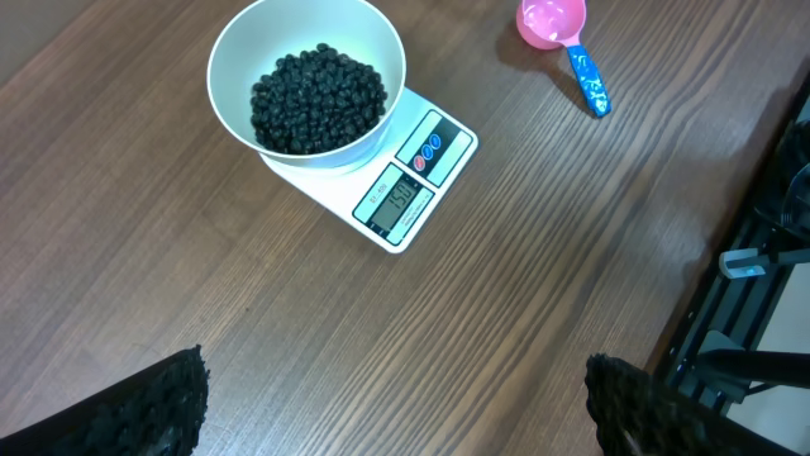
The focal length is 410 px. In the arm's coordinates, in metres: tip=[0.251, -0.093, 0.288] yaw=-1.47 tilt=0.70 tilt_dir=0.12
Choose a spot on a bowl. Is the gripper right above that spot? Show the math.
Bowl: pixel (280, 27)
Spot straight below the gripper: (412, 343)
Gap right in the image ≈ -0.127 m
Gap up in the image ≈ 0.288 m
Image right, in the arm's axes = (cos(yaw), sin(yaw)) = (cos(-1.47), sin(-1.47)) = (0.101, -0.995)
Image up, in the arm's axes = (-sin(yaw), cos(yaw)) = (0.995, 0.101)
Move = gap right · image right + gap up · image up = -0.127 · (0.101, -0.995) + 0.288 · (0.995, 0.101) = (0.274, 0.155) m
Goal = tip + move = (0.251, -0.093) + (0.274, 0.155) = (0.525, 0.062) m
Distance to move = √(0.274² + 0.155²) = 0.315 m
Lined up (within 0.02 m)? 0.315 ≥ 0.02, so no
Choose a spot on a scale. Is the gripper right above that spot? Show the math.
Scale: pixel (384, 191)
Spot straight below the gripper: (412, 343)
Gap right in the image ≈ -0.028 m
Gap up in the image ≈ 0.144 m
Image right, in the arm's axes = (cos(yaw), sin(yaw)) = (cos(-1.47), sin(-1.47)) = (0.101, -0.995)
Image up, in the arm's axes = (-sin(yaw), cos(yaw)) = (0.995, 0.101)
Move = gap right · image right + gap up · image up = -0.028 · (0.101, -0.995) + 0.144 · (0.995, 0.101) = (0.140, 0.042) m
Goal = tip + move = (0.251, -0.093) + (0.140, 0.042) = (0.391, -0.051) m
Distance to move = √(0.140² + 0.042²) = 0.146 m
Lined up (within 0.02 m)? 0.146 ≥ 0.02, so no
